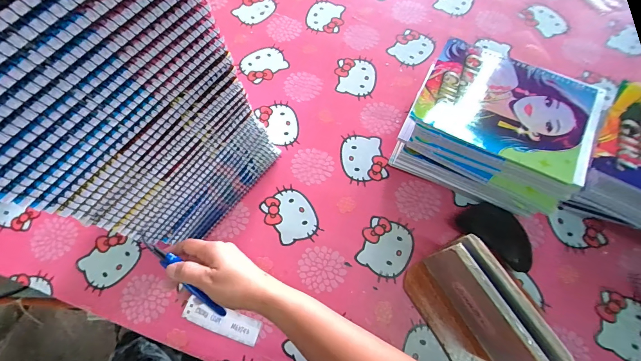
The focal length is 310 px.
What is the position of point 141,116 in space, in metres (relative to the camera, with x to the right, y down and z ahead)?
(-0.146, -0.053, 0.256)

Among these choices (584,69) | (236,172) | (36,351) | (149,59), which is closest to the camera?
(149,59)

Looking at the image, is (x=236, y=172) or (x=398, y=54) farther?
(x=398, y=54)

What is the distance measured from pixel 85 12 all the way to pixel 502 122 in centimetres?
42.1

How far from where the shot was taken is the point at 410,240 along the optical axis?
45.2 centimetres

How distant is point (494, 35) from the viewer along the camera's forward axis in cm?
58.7

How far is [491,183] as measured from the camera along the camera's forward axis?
0.413m

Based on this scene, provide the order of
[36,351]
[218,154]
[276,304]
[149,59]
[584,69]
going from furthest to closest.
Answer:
[36,351] > [584,69] > [218,154] > [276,304] > [149,59]

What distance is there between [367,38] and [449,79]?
23.7cm

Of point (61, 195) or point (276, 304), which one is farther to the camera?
point (276, 304)

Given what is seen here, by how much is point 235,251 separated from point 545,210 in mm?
400

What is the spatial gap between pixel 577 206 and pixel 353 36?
0.456 m

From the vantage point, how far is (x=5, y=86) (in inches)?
6.64

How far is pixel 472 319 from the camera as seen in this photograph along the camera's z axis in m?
0.383

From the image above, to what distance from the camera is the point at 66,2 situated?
0.171m

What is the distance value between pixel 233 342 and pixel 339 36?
543 mm

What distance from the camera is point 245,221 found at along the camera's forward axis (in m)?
0.471

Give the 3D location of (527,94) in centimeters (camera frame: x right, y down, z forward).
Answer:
(26.4, -10.9, 40.1)

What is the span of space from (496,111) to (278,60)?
0.376 meters

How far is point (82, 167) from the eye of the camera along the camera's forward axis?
23.8cm

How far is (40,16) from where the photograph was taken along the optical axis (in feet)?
0.542

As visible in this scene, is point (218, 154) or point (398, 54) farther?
point (398, 54)

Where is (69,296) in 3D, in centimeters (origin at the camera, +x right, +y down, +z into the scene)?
(-35.0, 16.2, 43.6)
